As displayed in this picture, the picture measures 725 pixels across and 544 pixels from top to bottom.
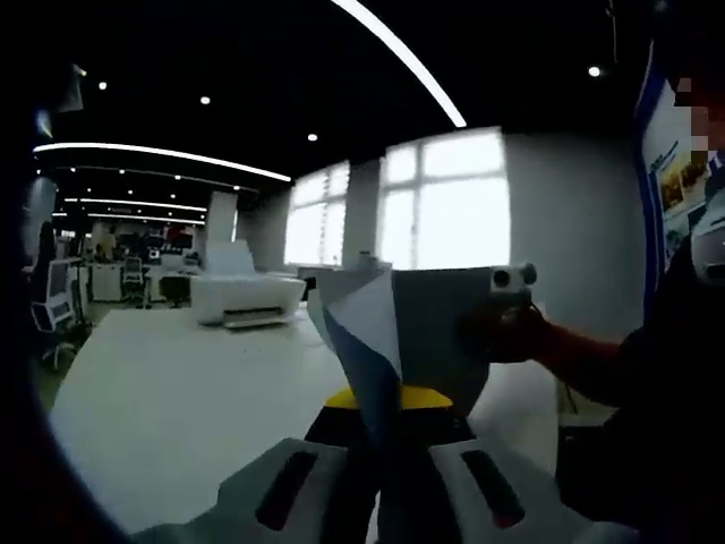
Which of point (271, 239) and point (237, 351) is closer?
point (237, 351)

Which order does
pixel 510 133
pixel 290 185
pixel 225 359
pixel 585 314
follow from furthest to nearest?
pixel 290 185 → pixel 510 133 → pixel 585 314 → pixel 225 359

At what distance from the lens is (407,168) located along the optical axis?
10.259ft

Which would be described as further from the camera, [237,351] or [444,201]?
[444,201]

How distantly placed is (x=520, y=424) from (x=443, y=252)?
2.63 m

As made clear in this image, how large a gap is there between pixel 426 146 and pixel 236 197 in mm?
4885

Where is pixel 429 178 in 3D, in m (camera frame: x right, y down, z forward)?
(0.601, -1.225, 2.915)

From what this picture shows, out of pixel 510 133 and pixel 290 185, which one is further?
pixel 290 185

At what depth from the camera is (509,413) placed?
0.944 ft

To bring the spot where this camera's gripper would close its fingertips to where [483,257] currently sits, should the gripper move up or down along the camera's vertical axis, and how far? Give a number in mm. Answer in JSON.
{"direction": "up", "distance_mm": 213}

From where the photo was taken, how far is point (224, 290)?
0.64 m

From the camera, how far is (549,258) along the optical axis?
2.06 m

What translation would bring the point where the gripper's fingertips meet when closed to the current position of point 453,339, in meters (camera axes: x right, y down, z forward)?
(0.076, 0.020, 0.113)

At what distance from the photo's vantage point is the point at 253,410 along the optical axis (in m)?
0.27

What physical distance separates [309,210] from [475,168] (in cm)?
312.2

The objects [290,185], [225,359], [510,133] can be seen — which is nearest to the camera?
[225,359]

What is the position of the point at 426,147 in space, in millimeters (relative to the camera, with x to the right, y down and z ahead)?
(591, -1724, 2959)

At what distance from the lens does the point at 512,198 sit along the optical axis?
230.5cm

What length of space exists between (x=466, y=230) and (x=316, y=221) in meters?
2.73

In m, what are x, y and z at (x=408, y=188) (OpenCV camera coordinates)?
(0.333, -1.134, 3.096)

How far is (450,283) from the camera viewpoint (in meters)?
0.24

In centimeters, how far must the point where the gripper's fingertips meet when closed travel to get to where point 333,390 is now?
30.5

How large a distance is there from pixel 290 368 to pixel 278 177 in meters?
4.62

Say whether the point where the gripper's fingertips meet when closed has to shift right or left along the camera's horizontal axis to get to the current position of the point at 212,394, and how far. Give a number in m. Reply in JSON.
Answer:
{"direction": "left", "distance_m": 0.272}

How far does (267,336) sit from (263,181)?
573.8cm

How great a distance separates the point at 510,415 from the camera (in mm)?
281

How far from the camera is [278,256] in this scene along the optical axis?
495.9 centimetres
